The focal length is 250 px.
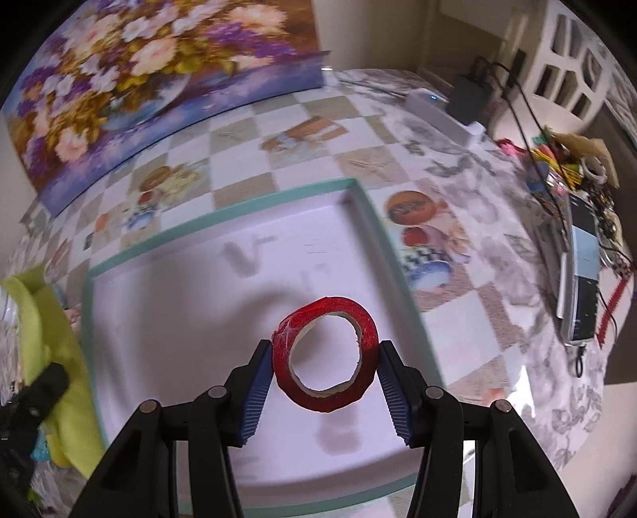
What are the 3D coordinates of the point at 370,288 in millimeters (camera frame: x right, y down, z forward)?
(37, 6, 186)

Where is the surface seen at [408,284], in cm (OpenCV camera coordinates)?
(5.7, 0.3, 15.7)

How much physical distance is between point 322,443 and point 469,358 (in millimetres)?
132

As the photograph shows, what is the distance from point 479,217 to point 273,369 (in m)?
0.237

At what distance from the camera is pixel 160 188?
238 millimetres

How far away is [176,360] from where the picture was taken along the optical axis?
16.8cm

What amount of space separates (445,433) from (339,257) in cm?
15.6

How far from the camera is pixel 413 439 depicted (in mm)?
63

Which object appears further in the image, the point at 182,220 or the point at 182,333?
the point at 182,220

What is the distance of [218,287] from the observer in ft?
0.621

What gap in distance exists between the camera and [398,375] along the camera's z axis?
0.289ft

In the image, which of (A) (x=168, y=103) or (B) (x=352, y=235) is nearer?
(B) (x=352, y=235)

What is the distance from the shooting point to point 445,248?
198 millimetres

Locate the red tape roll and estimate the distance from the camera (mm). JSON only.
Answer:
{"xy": [327, 358], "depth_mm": 168}

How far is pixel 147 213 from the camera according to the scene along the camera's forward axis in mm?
226

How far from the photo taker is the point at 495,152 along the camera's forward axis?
9.89 inches

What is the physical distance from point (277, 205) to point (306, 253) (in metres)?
0.048

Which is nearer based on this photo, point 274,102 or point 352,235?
point 352,235

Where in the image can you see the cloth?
(36, 318)

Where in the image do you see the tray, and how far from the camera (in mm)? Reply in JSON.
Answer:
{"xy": [223, 210], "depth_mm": 183}
